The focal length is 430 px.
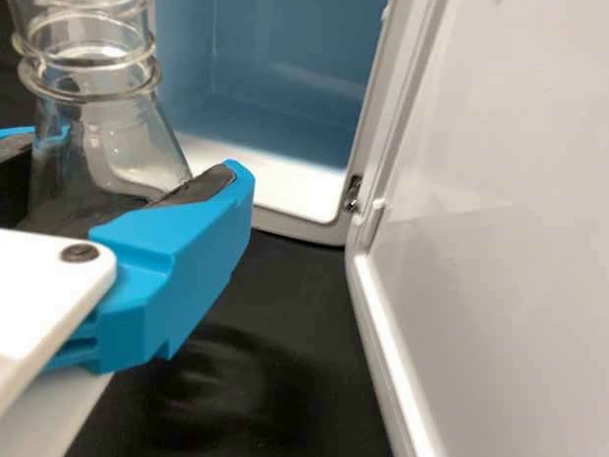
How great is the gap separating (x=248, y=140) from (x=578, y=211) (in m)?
0.363

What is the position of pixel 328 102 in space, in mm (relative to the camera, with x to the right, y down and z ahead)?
(28, -149, 508)

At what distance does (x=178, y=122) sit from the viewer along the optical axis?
45.0 centimetres

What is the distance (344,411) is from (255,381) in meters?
0.055

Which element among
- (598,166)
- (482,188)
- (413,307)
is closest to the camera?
(598,166)

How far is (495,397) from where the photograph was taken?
0.525 feet

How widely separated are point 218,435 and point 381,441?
0.088 meters

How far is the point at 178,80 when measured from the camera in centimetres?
45.2

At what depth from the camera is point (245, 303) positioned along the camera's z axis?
30.3 centimetres

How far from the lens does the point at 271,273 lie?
1.092ft

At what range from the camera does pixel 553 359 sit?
0.133m

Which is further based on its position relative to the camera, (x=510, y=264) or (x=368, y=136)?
(x=368, y=136)

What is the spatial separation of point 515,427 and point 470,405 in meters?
0.028

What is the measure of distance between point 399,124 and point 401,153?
0.017 metres

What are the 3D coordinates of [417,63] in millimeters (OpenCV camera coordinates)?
(62, -90, 236)

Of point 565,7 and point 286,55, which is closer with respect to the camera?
point 565,7

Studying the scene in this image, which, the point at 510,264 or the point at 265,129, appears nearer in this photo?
the point at 510,264

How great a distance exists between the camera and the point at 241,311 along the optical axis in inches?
11.68

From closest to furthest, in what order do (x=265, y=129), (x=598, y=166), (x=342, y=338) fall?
(x=598, y=166) → (x=342, y=338) → (x=265, y=129)

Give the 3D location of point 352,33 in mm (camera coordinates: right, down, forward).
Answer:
(52, -210, 465)

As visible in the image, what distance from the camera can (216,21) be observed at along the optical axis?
48.8cm

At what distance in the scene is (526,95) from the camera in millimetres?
155

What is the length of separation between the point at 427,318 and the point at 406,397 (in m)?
0.044
